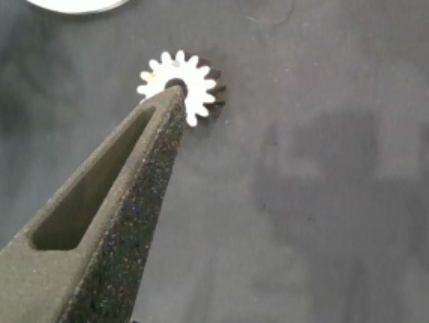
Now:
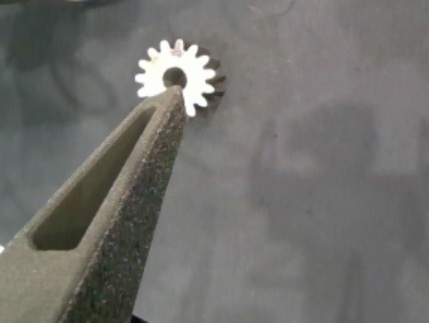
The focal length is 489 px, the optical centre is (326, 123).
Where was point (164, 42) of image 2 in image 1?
[165, 54]
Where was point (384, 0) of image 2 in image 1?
[381, 9]
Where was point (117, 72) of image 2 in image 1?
[119, 85]
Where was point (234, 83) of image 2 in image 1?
[235, 93]
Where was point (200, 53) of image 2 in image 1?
[200, 64]
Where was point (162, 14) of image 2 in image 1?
[163, 26]
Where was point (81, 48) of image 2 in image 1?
[82, 61]
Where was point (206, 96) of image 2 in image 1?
[207, 106]
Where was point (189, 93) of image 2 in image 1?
[191, 103]
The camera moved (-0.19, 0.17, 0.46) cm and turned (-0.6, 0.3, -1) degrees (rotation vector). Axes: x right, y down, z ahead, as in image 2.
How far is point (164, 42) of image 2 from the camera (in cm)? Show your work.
Match in image 1: (165, 54)
Lens distortion: small
Without the rotation = (165, 54) rotated by (0.6, -0.3, 1) degrees = (163, 46)
Shift in y = 46 - 42 = 4 px, too small to triangulate
Estimated depth ≈ 32.0 cm
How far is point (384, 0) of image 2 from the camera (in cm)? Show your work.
Match in image 1: (381, 9)
Lens distortion: small
Without the rotation = (381, 9) rotated by (0.6, -0.3, 1) degrees = (381, 5)
Shift in y = 5 - 0 = 5 px, too small to triangulate
Estimated depth ≈ 32.7 cm
